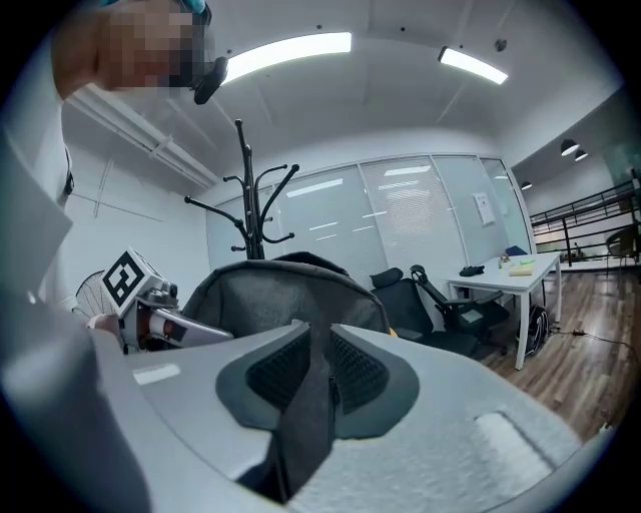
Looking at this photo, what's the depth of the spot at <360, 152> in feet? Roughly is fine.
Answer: approx. 5 ft
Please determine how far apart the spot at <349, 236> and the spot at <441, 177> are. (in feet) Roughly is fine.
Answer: approx. 5 ft
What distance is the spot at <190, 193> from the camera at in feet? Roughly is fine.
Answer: approx. 6 ft
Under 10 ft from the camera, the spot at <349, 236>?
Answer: yes
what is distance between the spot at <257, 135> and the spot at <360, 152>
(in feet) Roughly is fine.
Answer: approx. 5 ft
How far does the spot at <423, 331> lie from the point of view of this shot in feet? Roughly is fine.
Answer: approx. 4 ft
